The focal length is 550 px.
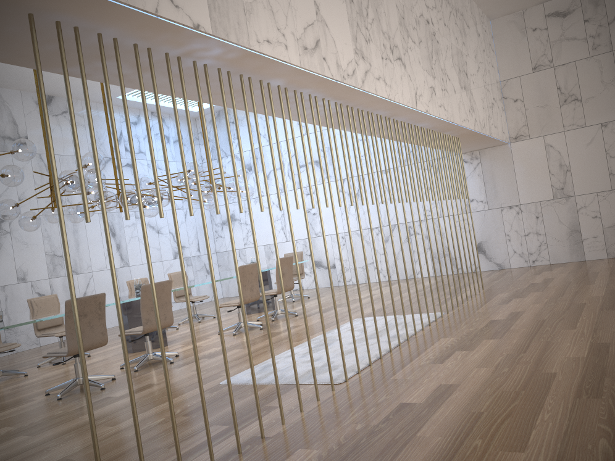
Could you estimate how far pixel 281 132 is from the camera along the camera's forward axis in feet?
45.0

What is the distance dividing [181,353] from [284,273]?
245 centimetres

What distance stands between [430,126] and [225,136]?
321 inches

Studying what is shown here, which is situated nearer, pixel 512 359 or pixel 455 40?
pixel 512 359

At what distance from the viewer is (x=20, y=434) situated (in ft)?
14.8

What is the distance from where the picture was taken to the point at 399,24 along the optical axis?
614 centimetres

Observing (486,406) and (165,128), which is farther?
(165,128)

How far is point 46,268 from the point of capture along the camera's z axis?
35.3 feet

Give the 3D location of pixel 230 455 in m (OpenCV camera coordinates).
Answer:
(-0.47, 1.37, 3.33)

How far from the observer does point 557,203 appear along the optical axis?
34.6ft

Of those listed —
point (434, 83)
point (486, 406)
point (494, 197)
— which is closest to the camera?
point (486, 406)

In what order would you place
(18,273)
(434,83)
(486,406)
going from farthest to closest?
1. (18,273)
2. (434,83)
3. (486,406)

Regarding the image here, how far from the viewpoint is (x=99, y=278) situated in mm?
11743

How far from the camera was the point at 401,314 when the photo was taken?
297 inches

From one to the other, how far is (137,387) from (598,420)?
4.28 m

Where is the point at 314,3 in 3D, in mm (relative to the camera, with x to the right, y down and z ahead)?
(57, -1834, 4423)

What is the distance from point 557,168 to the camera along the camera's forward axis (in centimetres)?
1052

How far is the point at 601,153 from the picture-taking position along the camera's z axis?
1012 cm

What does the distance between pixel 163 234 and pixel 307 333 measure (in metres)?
10.0

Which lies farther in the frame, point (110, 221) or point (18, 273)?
point (110, 221)

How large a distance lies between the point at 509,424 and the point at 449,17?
264 inches

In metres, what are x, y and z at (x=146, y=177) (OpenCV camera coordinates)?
(-2.75, -0.91, 9.38)

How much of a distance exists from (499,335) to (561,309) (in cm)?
126
